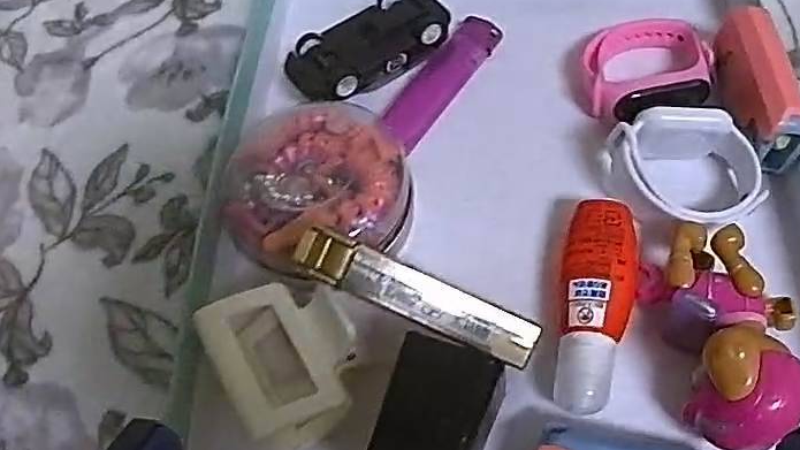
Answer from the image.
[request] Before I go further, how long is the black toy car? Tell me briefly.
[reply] I make the black toy car about 7.3 cm.
